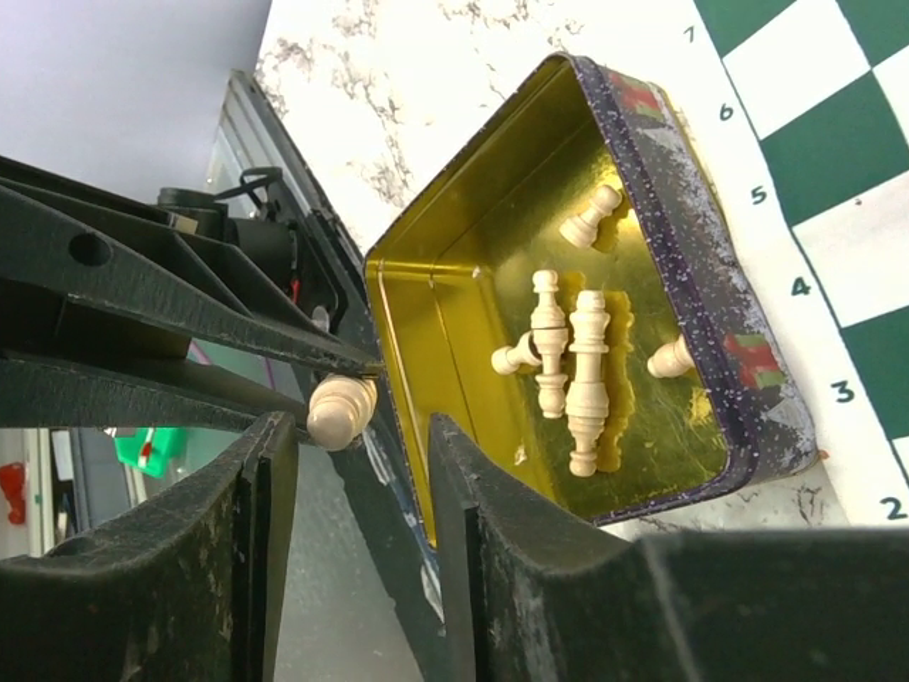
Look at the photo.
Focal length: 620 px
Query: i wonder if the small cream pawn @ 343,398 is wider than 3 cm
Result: nope
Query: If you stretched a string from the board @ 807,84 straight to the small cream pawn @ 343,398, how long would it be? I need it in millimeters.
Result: approx. 191 mm
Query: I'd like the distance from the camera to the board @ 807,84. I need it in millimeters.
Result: approx. 207 mm
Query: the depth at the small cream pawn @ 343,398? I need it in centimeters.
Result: approx. 16.1 cm
